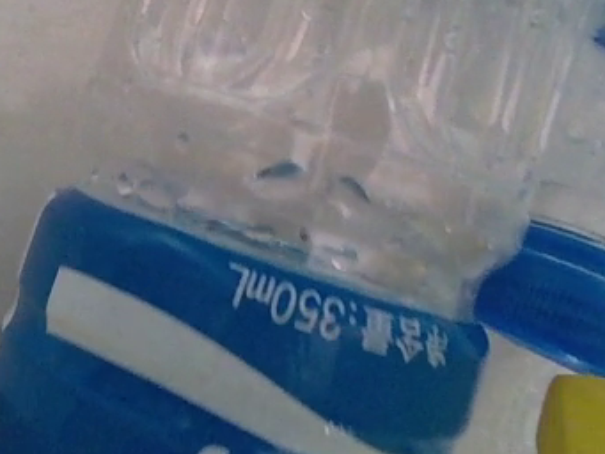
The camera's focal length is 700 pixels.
Can you tell me whether the blue cap @ (575, 298) is more than 0.037 metres from the gripper's fingertips in a straight line? Yes or no? Yes.
right or left: where does the blue label @ (208, 412) have to go to get to the blue cap @ (575, 298)? Right.
If the blue label @ (208, 412) were pushed to the blue cap @ (575, 298), would it move closer to the viewer or farther from the viewer? Farther.
